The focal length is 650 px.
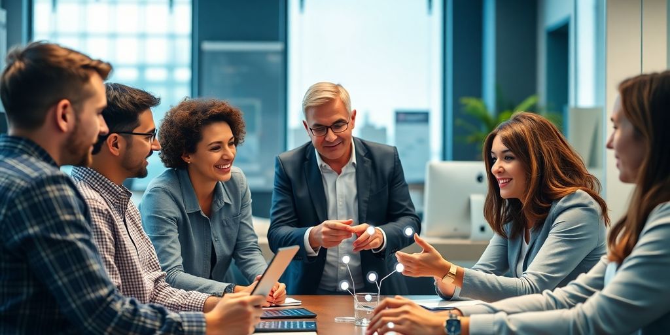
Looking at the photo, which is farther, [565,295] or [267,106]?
[267,106]

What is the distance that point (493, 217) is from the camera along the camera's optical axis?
264cm

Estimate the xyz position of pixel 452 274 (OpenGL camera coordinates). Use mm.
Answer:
(413, -376, -2297)

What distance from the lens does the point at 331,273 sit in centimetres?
296

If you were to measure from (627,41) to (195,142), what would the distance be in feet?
9.37

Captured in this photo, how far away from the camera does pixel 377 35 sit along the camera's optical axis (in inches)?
345

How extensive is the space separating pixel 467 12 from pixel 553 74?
147 cm

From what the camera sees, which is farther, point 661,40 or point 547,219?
point 661,40

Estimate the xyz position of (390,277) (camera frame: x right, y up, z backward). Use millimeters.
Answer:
(259, -508, -3025)

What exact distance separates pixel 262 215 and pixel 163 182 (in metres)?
5.72

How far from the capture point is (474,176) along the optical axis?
4.25 m

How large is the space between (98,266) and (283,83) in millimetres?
7350

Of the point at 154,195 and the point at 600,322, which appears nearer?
the point at 600,322

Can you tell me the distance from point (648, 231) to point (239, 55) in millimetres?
7398

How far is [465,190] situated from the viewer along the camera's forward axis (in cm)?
428

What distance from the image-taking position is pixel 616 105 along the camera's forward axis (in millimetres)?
1669

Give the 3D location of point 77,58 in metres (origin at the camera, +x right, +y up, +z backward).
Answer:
(-0.60, 0.25, -1.52)

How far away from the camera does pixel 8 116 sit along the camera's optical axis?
1497 mm

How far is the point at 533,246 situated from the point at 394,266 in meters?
0.81

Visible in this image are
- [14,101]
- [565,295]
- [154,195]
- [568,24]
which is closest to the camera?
[14,101]

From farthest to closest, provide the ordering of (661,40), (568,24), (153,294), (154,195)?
(568,24) > (661,40) > (154,195) > (153,294)

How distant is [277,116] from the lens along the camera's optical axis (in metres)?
8.64

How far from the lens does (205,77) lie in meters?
8.56
